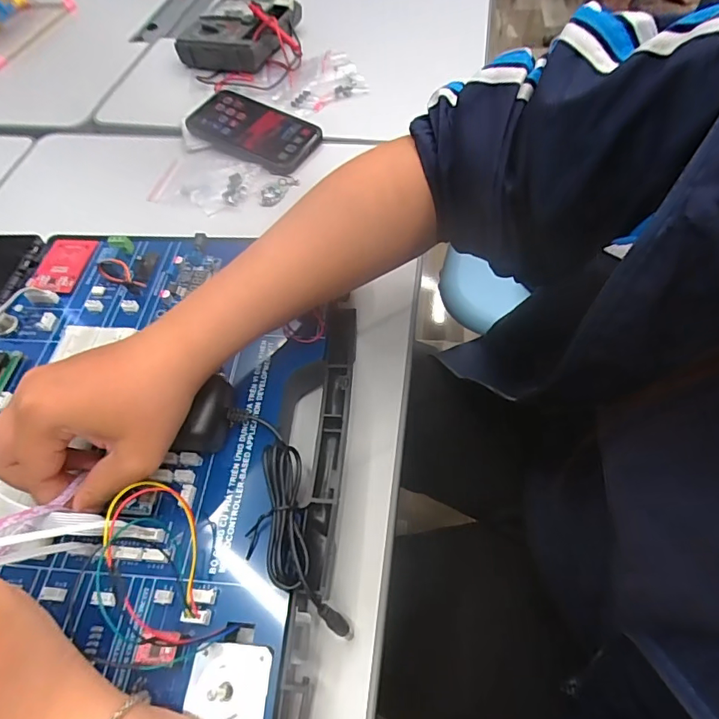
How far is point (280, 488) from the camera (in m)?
0.27
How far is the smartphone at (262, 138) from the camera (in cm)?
55.7
